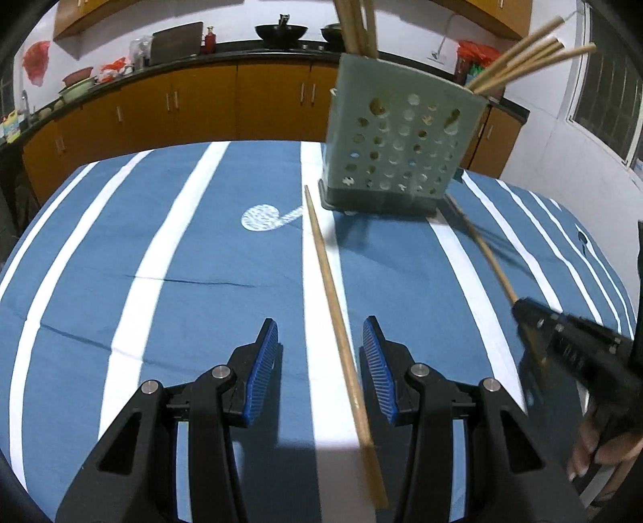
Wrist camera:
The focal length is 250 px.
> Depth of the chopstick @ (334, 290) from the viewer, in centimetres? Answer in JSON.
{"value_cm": 16.9}
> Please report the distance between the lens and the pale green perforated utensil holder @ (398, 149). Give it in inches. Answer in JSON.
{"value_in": 7.5}
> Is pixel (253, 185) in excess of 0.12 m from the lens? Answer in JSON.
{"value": true}
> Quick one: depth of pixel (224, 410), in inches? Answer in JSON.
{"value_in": 2.5}
